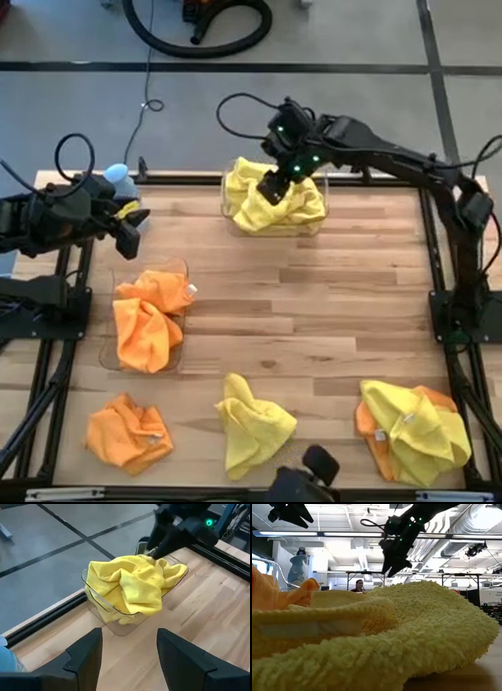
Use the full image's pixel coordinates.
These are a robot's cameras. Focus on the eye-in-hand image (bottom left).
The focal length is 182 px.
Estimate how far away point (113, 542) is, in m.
2.279
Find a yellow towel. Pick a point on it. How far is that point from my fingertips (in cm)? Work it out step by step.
Where the fingertips would meet: at (132, 637), depth ~ 11.0 cm
Yellow towel: at (131, 582), depth ~ 40.8 cm
Ahead = object depth - fingertip depth = 40.8 - 11.0 = 29.8 cm
Right of the fingertips ~ 2.5 cm
Down from the fingertips ~ -7.3 cm
Distance = sqrt(ahead**2 + right**2 + down**2) = sqrt(29.8**2 + 2.5**2 + (-7.3)**2) = 30.8 cm
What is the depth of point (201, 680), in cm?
6.2
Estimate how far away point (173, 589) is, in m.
0.579
